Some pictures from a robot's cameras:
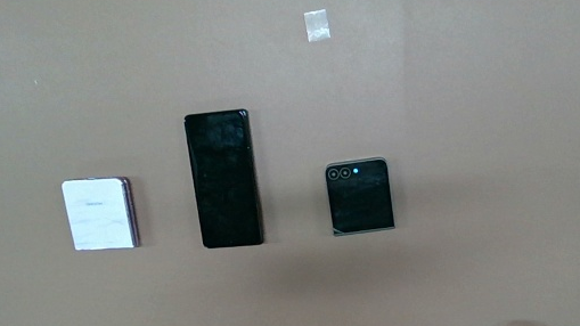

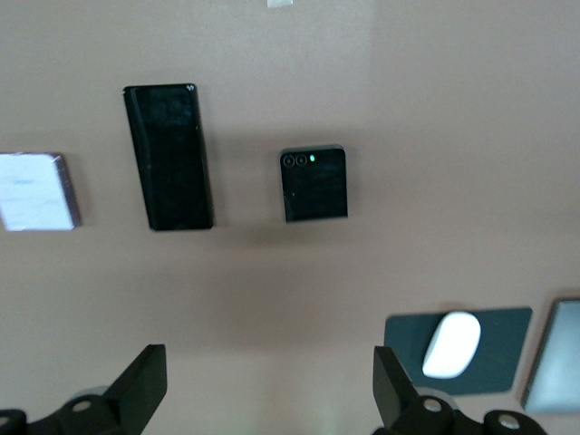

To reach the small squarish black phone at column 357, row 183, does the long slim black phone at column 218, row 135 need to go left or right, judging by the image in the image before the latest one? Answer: Right
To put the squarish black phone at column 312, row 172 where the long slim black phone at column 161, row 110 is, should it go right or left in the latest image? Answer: Left
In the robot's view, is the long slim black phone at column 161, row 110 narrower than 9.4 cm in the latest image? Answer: Yes
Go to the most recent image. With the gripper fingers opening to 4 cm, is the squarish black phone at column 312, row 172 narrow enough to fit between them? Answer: No
